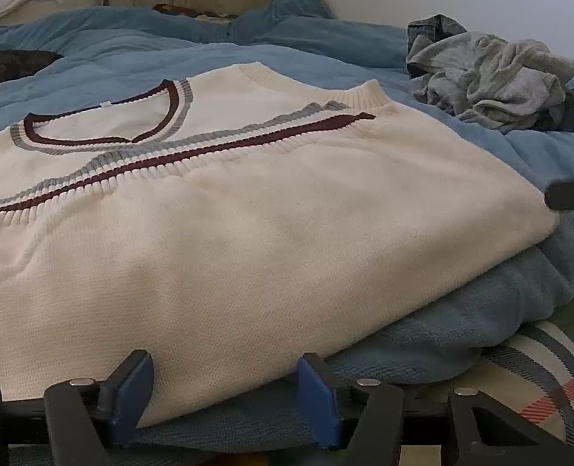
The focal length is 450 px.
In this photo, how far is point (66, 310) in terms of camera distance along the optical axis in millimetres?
151

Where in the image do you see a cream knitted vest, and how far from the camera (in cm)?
(167, 249), 18.1 cm

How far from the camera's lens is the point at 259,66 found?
473 mm

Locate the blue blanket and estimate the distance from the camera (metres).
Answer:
[107,45], 0.976 metres

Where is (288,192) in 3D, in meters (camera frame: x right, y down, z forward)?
(0.001, -0.021, 0.227)

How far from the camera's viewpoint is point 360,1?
1.45 metres

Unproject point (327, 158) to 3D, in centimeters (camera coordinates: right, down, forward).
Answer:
(2.5, -4.5, 26.7)

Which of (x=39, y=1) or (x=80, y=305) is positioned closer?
(x=80, y=305)

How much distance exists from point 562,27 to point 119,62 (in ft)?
3.39

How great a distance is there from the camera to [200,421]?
153 mm

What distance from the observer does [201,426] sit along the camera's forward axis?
0.15 m

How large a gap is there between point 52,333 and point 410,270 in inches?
6.08

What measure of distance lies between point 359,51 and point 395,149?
0.94 m

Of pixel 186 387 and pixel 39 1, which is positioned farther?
pixel 39 1

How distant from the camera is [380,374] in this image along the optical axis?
0.586 ft

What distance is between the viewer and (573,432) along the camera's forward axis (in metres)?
0.18

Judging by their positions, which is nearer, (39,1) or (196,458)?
(196,458)

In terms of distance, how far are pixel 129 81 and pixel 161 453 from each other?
55.5 cm

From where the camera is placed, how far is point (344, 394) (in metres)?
0.11
